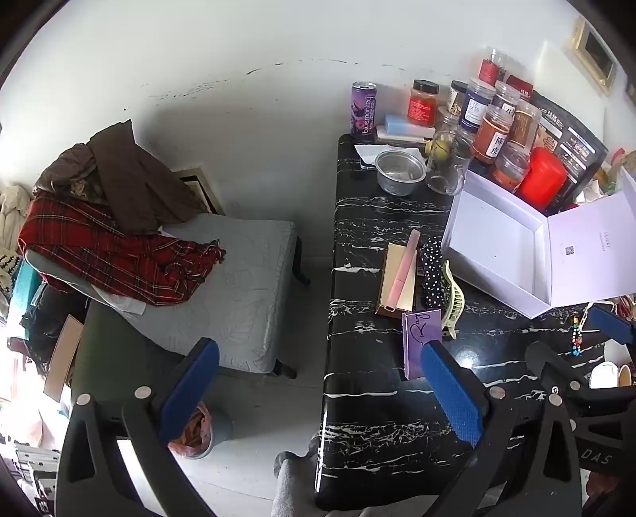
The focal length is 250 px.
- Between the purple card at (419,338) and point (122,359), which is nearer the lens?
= purple card at (419,338)
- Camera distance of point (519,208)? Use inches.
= 14.7
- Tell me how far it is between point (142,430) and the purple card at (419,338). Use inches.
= 11.7
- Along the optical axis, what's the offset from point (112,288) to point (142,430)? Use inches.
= -16.1
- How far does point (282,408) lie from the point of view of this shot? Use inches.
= 36.4
